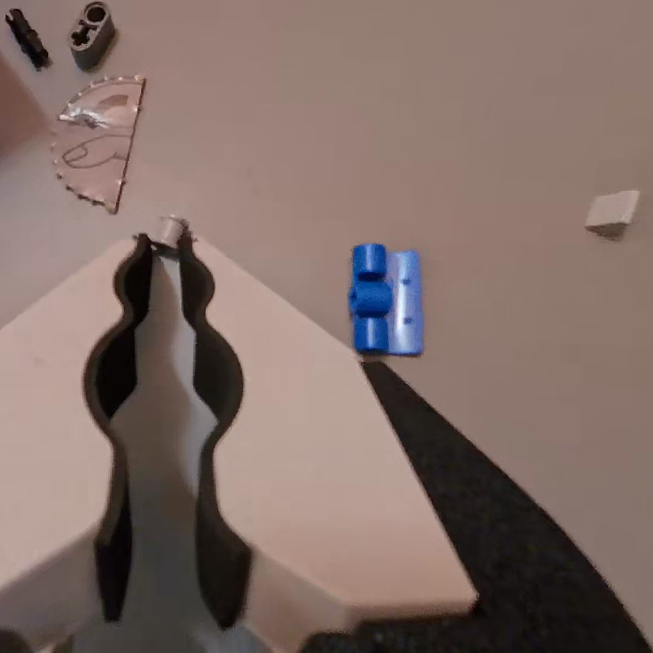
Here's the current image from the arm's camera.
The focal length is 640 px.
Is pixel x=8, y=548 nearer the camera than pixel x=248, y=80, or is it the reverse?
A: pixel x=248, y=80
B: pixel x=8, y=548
B
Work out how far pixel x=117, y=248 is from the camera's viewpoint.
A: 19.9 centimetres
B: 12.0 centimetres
B
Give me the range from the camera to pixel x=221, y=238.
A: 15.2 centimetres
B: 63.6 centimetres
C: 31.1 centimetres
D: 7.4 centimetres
A
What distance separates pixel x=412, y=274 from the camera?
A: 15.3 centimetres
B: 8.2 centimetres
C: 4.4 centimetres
A
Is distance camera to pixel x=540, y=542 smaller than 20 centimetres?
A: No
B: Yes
B
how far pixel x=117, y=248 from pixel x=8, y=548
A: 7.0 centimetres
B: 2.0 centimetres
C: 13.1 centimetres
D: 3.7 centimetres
A
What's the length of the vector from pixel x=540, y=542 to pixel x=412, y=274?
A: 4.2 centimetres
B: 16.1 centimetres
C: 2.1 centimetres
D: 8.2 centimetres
D
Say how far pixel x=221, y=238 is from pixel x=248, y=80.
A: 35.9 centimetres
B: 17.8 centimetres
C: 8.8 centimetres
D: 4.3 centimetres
D
